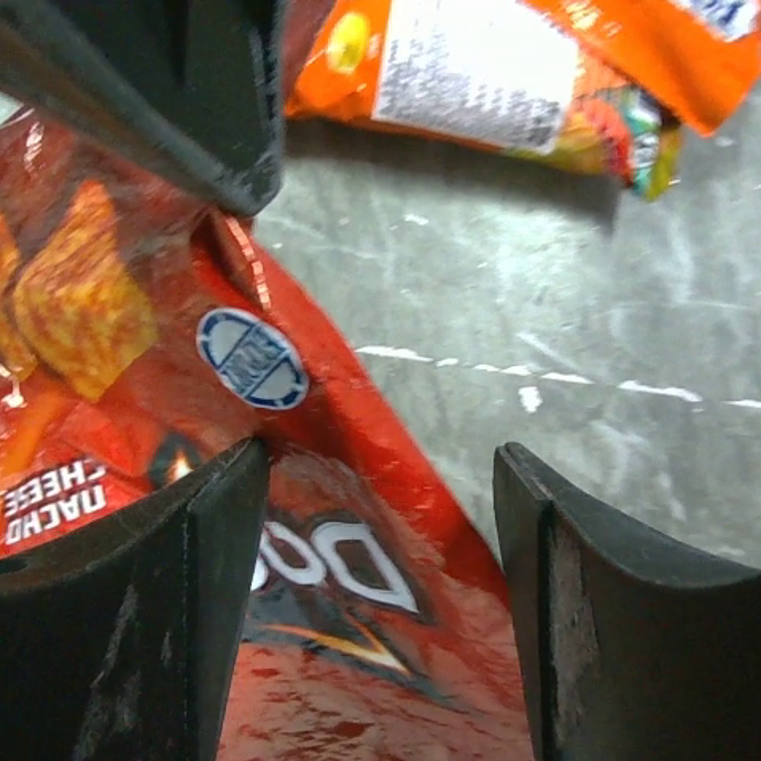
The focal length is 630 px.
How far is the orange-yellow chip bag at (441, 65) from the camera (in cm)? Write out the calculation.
Physical size ≈ 12.6 cm
Edge pixels: (296, 33), (672, 118)
Apparent size = √((672 - 296)² + (118 - 33)²) = 385 px
Depth = focal length × physical size / apparent size = 630 × 12.6 / 385 = 20.6 cm
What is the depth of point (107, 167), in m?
0.150
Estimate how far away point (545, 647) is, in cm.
9.5
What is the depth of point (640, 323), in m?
0.227
